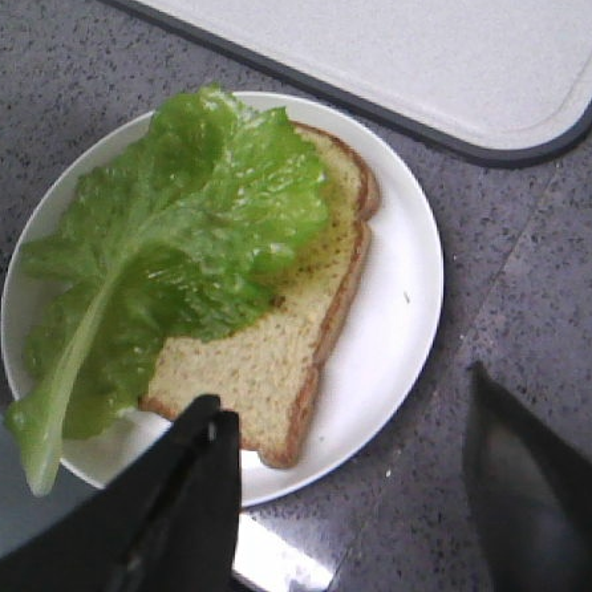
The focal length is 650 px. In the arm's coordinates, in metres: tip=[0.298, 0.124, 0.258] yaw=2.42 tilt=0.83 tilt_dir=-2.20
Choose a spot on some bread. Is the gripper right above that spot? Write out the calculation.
Bread: at (264, 369)
Where the gripper would land: (393, 515)
Offset right in the image ≈ -0.046 m
Offset up in the image ≈ 0.052 m
Image right, in the arm's axes = (cos(yaw), sin(yaw)) = (cos(2.42), sin(2.42)) = (-0.751, 0.661)
Image up, in the arm's axes = (-sin(yaw), cos(yaw)) = (-0.661, -0.751)
Move = offset right · image right + offset up · image up = -0.046 · (-0.751, 0.661) + 0.052 · (-0.661, -0.751) = (0.000, -0.069) m
New position = tip + move = (0.298, 0.124) + (0.000, -0.069) = (0.298, 0.055) m
Length of the move = √(0.000² + (-0.069)²) = 0.069 m
Lined up (within 0.02 m)? 0.069 ≥ 0.02, so no
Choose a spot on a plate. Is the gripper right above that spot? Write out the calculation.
Plate: at (373, 367)
Where the gripper would land: (393, 515)
Offset right in the image ≈ -0.004 m
Offset up in the image ≈ 0.056 m
Image right, in the arm's axes = (cos(yaw), sin(yaw)) = (cos(2.42), sin(2.42)) = (-0.751, 0.661)
Image up, in the arm's axes = (-sin(yaw), cos(yaw)) = (-0.661, -0.751)
Move = offset right · image right + offset up · image up = -0.004 · (-0.751, 0.661) + 0.056 · (-0.661, -0.751) = (-0.034, -0.045) m
New position = tip + move = (0.298, 0.124) + (-0.034, -0.045) = (0.264, 0.079) m
Length of the move = √((-0.034)² + (-0.045)²) = 0.056 m
Lined up (within 0.02 m)? 0.056 ≥ 0.02, so no
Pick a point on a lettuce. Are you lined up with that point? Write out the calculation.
Lettuce: at (167, 243)
Where the gripper would land: (393, 515)
Offset right in the image ≈ -0.078 m
Offset up in the image ≈ 0.095 m
Image right, in the arm's axes = (cos(yaw), sin(yaw)) = (cos(2.42), sin(2.42)) = (-0.751, 0.661)
Image up, in the arm's axes = (-sin(yaw), cos(yaw)) = (-0.661, -0.751)
Move = offset right · image right + offset up · image up = -0.078 · (-0.751, 0.661) + 0.095 · (-0.661, -0.751) = (-0.004, -0.123) m
New position = tip + move = (0.298, 0.124) + (-0.004, -0.123) = (0.294, 0.001) m
Length of the move = √((-0.004)² + (-0.123)²) = 0.123 m
Lined up (within 0.02 m)? 0.123 ≥ 0.02, so no
